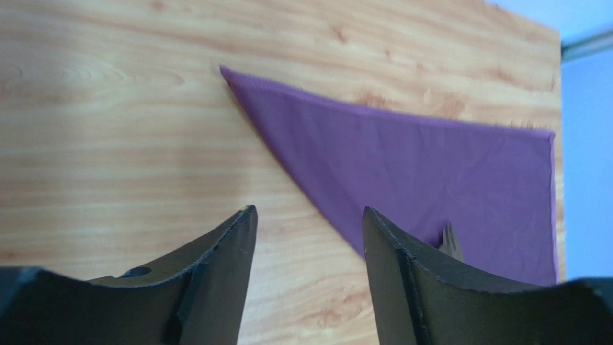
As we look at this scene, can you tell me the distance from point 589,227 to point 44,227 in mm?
684

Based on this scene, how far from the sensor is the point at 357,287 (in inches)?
11.24

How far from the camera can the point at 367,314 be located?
0.950 feet

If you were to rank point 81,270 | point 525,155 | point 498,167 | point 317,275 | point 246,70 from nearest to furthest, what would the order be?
point 81,270 < point 246,70 < point 317,275 < point 498,167 < point 525,155

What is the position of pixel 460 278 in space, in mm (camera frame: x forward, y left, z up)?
(68, -33, -23)

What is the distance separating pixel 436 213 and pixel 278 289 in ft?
0.616

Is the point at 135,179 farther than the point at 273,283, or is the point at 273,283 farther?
the point at 273,283

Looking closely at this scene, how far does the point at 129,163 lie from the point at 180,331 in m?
0.174

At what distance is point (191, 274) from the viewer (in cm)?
7.1

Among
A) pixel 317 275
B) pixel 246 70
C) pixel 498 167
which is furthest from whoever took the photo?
pixel 498 167

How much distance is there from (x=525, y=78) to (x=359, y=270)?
0.357 metres

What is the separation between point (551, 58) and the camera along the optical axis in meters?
0.452

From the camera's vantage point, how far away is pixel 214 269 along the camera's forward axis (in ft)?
0.274

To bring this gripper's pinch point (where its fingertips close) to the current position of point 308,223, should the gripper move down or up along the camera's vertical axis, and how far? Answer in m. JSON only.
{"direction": "down", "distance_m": 0.021}

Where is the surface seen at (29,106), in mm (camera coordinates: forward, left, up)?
(181, 166, 41)

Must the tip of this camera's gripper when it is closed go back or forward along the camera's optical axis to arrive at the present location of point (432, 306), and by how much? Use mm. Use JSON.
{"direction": "back", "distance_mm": 86}

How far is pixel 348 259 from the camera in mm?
281

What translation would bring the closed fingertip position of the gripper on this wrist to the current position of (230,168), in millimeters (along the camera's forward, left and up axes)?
(85, 60, 24)

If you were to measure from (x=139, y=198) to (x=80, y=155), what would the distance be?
4.3 centimetres

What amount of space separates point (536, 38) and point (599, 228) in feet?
1.029

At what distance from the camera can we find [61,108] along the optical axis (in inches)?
7.40

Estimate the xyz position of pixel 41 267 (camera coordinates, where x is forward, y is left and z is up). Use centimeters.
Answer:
(18.2, 15.9, -5.4)

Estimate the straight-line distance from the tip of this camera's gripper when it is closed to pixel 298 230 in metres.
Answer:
0.114

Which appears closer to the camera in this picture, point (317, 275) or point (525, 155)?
point (317, 275)

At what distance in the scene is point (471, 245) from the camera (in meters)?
0.360

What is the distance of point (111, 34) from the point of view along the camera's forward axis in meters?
0.200

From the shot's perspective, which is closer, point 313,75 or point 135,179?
point 135,179
